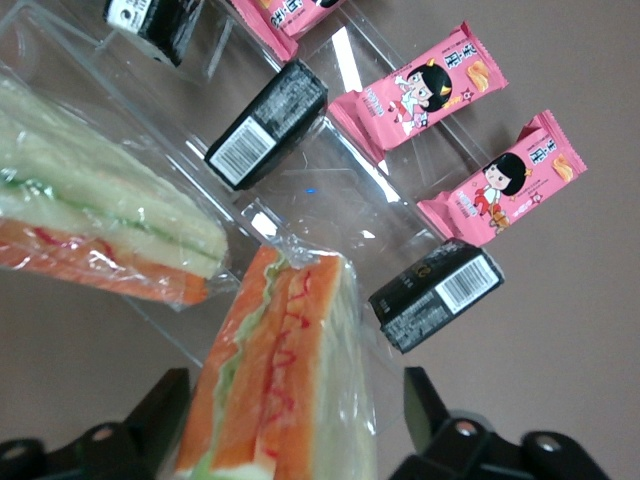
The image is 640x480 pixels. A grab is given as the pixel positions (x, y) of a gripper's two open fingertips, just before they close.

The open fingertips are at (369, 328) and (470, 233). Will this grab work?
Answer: Yes

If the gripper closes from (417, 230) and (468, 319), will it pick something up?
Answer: Yes

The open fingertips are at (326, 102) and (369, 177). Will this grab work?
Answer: No

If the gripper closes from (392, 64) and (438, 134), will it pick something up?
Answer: Yes

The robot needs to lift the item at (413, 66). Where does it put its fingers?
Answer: [[391, 61], [434, 138]]

